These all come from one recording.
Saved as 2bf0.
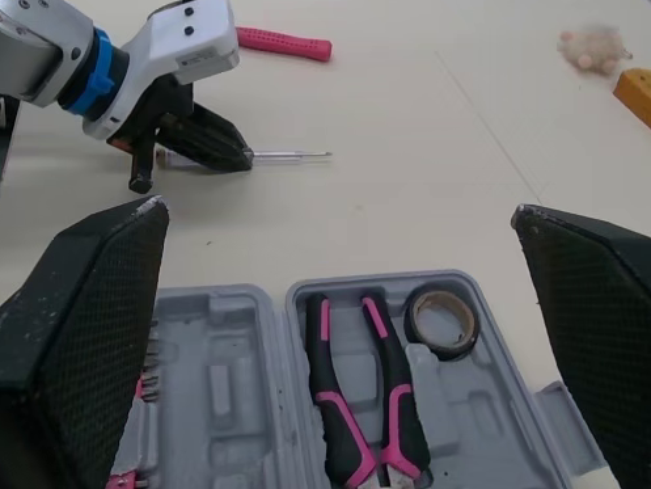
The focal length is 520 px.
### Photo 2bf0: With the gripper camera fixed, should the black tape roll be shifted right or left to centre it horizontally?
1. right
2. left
2

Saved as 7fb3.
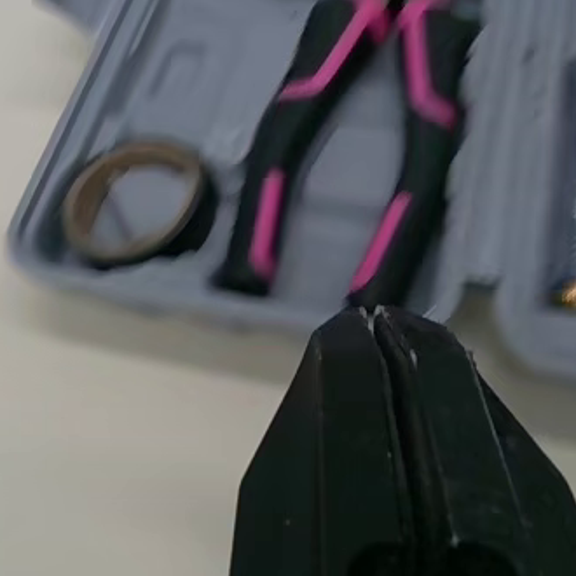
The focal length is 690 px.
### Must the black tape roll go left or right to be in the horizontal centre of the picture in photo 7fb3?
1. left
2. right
2

